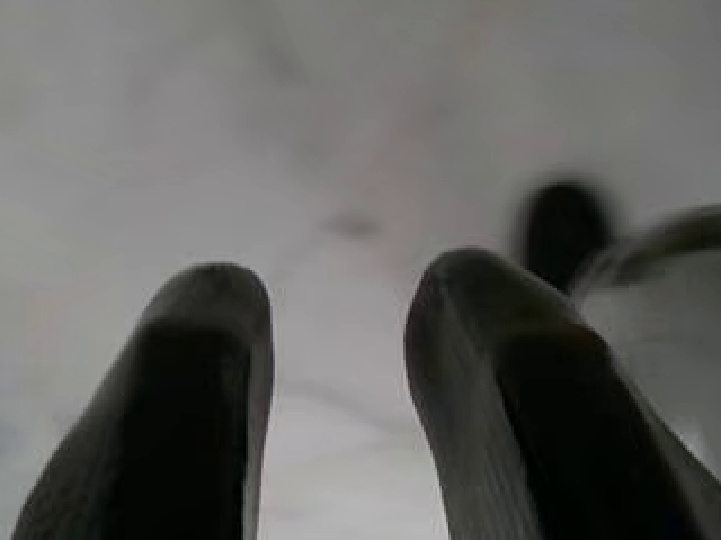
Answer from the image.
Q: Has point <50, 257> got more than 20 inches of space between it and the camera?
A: yes
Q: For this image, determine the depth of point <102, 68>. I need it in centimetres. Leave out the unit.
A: 78.3
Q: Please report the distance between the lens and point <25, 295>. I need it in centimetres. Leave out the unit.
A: 79.2
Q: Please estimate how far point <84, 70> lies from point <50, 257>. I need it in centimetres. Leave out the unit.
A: 16.8
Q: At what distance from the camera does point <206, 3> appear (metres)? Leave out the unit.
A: 0.777
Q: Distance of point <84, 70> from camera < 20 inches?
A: no
